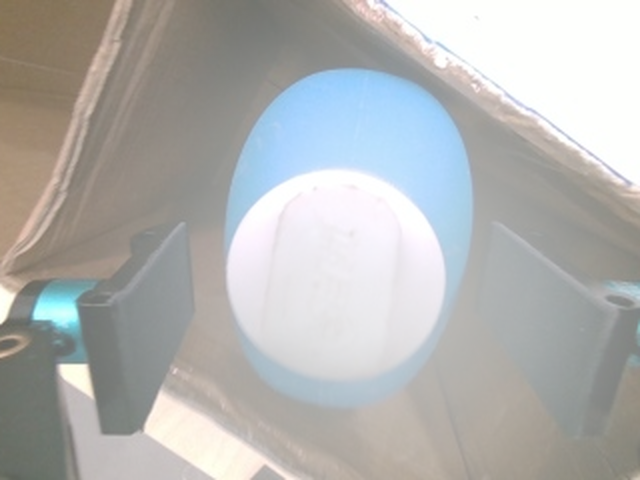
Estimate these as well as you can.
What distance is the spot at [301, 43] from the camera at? approx. 22.0 centimetres
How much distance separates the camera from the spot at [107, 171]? approx. 11.1 centimetres
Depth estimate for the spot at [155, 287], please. approx. 8.2 centimetres
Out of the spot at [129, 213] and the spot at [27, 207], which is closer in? the spot at [27, 207]
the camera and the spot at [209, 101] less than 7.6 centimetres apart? no
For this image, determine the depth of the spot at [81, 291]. approx. 7.5 centimetres
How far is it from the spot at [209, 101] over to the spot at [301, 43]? approx. 8.0 centimetres
